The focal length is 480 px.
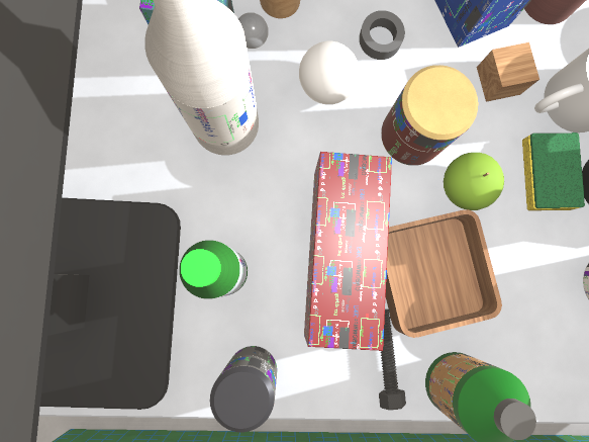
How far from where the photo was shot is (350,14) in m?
0.578

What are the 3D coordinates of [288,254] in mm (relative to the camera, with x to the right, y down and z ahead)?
(-6, 38, 541)

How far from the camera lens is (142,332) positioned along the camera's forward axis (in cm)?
51.8

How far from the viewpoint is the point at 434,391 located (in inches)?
19.30

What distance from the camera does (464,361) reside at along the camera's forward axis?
1.557 ft

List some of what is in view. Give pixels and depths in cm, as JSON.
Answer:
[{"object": "block", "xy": [507, 72], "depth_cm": 52.6}, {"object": "can", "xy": [429, 114], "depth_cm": 45.0}, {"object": "box", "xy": [349, 252], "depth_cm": 44.6}]

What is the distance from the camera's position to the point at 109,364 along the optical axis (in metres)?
0.513

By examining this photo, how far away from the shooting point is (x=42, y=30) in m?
0.389

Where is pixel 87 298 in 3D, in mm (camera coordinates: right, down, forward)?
(-220, 83, 521)

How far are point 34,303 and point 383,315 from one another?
11.60 inches

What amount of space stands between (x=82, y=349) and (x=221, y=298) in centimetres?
15.2

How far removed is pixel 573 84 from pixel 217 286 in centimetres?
43.2

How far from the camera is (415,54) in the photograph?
57.4 centimetres

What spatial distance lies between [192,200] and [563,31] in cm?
49.3

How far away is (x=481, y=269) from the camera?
52.0 centimetres
